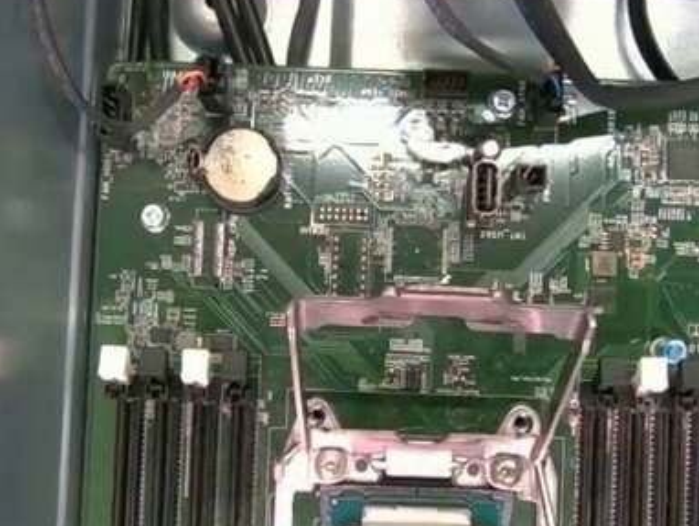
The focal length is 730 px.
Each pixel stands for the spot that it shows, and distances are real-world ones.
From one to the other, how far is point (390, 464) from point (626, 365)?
0.219 feet

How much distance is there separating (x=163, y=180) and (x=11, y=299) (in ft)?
0.19

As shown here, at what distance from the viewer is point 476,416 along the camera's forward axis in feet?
0.64

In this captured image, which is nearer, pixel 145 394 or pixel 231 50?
pixel 145 394

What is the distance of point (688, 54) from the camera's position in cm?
22.0

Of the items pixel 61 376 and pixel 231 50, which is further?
pixel 231 50

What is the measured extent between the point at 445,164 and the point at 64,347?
113 mm

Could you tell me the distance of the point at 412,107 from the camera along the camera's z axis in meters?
0.21

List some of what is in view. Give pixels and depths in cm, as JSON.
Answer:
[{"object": "metal load plate", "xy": [436, 310], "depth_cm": 19.8}, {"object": "motherboard", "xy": [397, 233], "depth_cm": 20.2}]

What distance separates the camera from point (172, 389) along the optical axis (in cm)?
19.0

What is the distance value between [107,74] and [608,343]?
6.22 inches

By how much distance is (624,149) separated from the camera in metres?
0.20

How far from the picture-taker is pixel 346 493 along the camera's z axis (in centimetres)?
18.7

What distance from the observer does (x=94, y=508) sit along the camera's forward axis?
19.1cm

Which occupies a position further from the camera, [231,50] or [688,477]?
[231,50]

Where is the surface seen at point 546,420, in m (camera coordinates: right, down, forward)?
(0.053, 0.043, 0.192)

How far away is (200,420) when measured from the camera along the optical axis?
0.628 ft

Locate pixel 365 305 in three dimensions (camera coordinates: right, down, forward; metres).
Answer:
(0.004, 0.012, 0.196)
